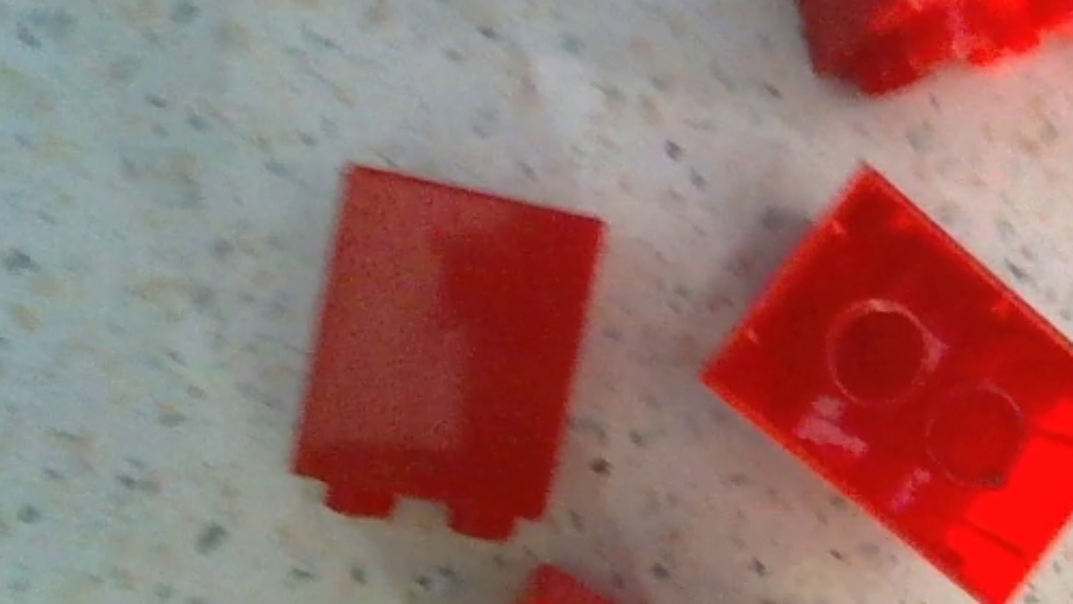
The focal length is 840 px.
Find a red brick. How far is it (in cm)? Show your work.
Location: (925, 383)
Opposite edges: (847, 495), (1010, 289)
Apparent size = √((1010 - 847)² + (495 - 289)²) = 263 px
True size ≈ 3.1 cm
Distance = focal length · true size / apparent size = 840 · 3.1 / 263 = 9.9 cm
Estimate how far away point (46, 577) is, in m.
0.112
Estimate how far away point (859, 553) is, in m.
0.124
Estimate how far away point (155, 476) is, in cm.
11.3
